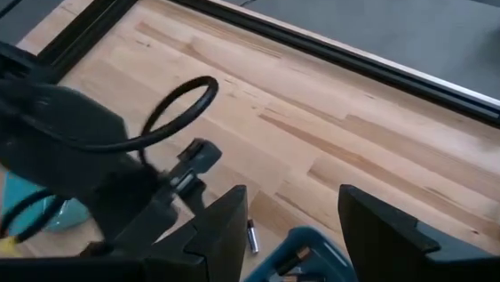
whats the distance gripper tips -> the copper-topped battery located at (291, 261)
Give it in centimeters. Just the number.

26.9

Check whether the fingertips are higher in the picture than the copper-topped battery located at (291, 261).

yes

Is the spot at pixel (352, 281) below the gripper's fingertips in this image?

yes

